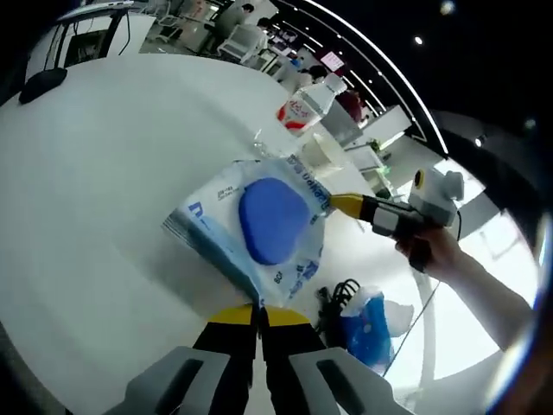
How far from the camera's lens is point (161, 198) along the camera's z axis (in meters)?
0.14

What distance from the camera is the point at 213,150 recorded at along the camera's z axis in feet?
0.67

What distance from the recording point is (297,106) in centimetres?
23.0

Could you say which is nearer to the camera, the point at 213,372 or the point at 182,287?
the point at 213,372

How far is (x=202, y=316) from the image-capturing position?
0.12 meters

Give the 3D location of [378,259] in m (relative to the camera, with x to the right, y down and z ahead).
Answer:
(0.254, 0.094, 0.357)

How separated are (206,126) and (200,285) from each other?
197mm

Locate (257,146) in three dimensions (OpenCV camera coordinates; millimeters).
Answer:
(-16, -107, 258)

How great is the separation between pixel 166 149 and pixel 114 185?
0.07 m

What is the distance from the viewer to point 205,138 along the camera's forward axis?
0.666 ft

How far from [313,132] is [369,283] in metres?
0.40

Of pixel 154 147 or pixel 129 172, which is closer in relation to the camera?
pixel 129 172

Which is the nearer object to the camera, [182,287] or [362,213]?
[182,287]

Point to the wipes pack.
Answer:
(259, 220)

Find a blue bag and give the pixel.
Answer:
(367,322)

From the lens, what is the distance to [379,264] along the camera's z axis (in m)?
0.35

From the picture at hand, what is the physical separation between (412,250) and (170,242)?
0.949ft

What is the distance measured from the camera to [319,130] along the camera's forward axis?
19.96 inches

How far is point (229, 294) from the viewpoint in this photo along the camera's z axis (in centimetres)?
14.2
